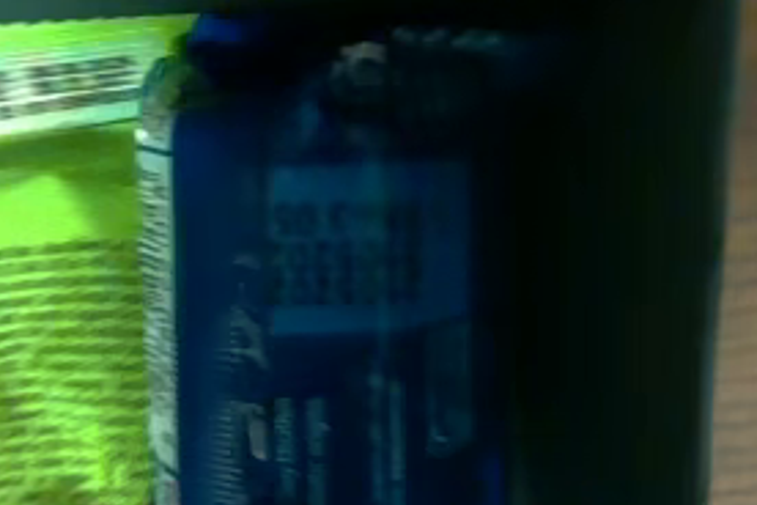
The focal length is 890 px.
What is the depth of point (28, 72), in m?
0.112
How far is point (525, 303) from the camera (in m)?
0.098
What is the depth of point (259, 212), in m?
0.092
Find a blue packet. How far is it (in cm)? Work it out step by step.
Location: (325, 207)
Opposite edges: (152, 375), (502, 400)
Apparent size = sqrt((502 - 152)**2 + (400 - 375)**2) = 351 px
Actual size ~ 3.9 cm
Distance from the camera = focal length * actual size / apparent size = 890 * 3.9 / 351 = 9.9 cm
